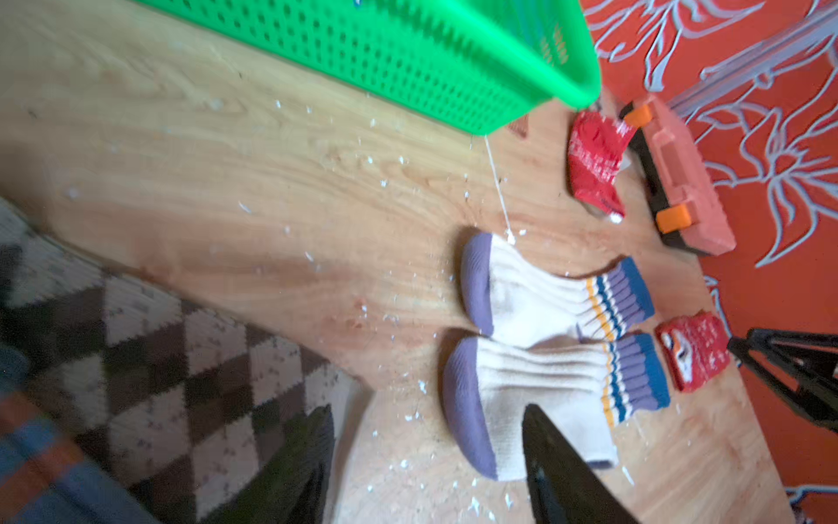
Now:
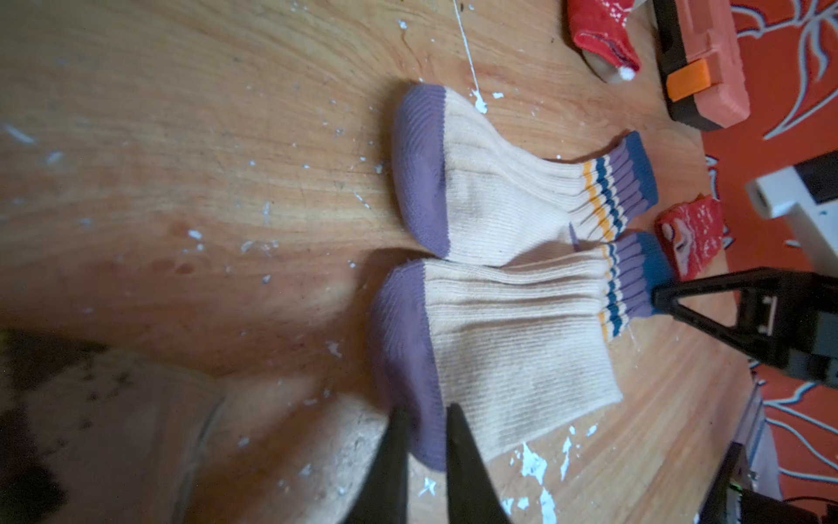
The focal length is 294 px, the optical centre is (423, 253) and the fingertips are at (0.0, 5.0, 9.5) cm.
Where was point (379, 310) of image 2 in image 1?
[453, 364]
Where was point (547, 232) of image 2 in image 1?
[559, 328]
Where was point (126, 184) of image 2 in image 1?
[341, 280]
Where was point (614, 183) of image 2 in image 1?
[612, 295]
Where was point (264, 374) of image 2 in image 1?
[387, 394]
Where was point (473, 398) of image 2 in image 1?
[509, 434]
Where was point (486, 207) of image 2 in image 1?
[516, 306]
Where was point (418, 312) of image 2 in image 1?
[473, 371]
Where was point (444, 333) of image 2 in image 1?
[488, 389]
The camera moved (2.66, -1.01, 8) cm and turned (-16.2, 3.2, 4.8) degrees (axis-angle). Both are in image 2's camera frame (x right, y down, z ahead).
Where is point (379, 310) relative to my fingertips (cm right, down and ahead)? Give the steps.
Match in image 1: (453, 364)
Lens distortion: small
Without the rotation = (453, 364) rotated by (16.2, -3.2, -4.8) degrees = (440, 274)
Parallax in x = 440 - 379 = 61 px
Pixels from centre = 440 - 423 = 17 px
Depth = (focal length · move right - pixels from centre · move ahead) / parallax = (294 · 2.66 - 17 · 8) / 61 = (782.04 - 136) / 61 = 646.04 / 61 = 10.6 cm
Right of the camera ≈ -1.6 cm
Down from the camera ≈ 1.9 cm
From the fingertips = (right, down, depth) - fingertips = (-1.6, 1.9, 10.6) - (0.0, 5.0, 9.5) = (-1.6, -3.1, 1.1) cm
Between the fingers? no
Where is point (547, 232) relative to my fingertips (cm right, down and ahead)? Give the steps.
Match in image 1: (559, 328)
Lens distortion: small
Without the rotation = (559, 328) rotated by (16.2, -3.2, -4.8) degrees = (538, 232)
Parallax in x = 538 - 547 = -9 px, too small to triangulate
Estimated depth ≈ 18.4 cm
Right of the camera = (x - centre x) · depth / focal length = (547 - 423) · 18.4 / 294 = 7.8 cm
Down from the camera = (y - centre y) · depth / focal length = (232 - 253) · 18.4 / 294 = -1.3 cm
From the fingertips = (right, down, depth) - fingertips = (7.8, -1.3, 18.4) - (0.0, 5.0, 9.5) = (7.8, -6.3, 8.9) cm
Between the fingers? no
